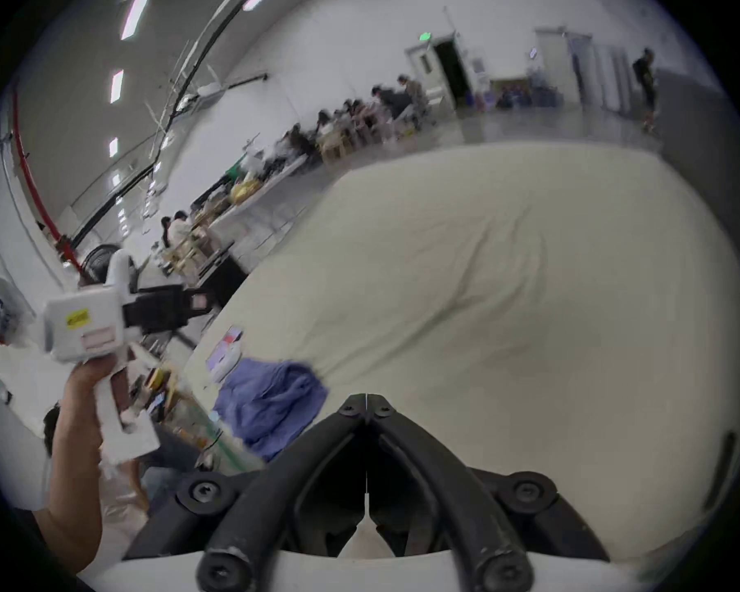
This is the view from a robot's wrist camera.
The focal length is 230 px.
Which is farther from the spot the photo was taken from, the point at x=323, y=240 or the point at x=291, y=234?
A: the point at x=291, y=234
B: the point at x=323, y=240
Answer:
A: the point at x=291, y=234
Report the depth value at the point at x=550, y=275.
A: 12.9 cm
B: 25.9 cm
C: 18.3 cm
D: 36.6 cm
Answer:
D: 36.6 cm
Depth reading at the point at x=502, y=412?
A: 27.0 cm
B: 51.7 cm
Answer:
A: 27.0 cm
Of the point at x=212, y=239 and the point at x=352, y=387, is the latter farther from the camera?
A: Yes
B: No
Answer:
B: No
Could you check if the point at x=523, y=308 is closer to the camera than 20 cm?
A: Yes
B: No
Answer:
B: No
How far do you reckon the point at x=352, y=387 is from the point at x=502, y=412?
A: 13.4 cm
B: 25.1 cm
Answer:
B: 25.1 cm
